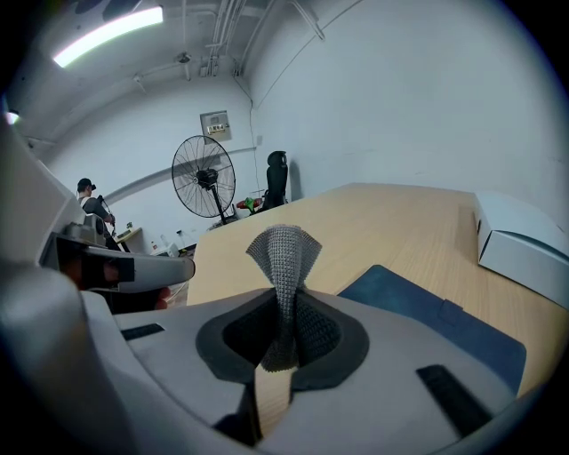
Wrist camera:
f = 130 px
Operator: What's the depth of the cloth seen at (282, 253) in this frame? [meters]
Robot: I'd estimate 0.100 m.
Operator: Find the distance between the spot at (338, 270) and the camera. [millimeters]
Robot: It's 190 mm away.
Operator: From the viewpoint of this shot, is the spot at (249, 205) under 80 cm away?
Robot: No.
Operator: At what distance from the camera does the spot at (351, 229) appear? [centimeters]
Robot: 29.6 cm, roughly.
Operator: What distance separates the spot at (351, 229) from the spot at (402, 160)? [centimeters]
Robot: I get 69.4 cm.
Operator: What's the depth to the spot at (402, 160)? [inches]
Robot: It's 22.8 in away.
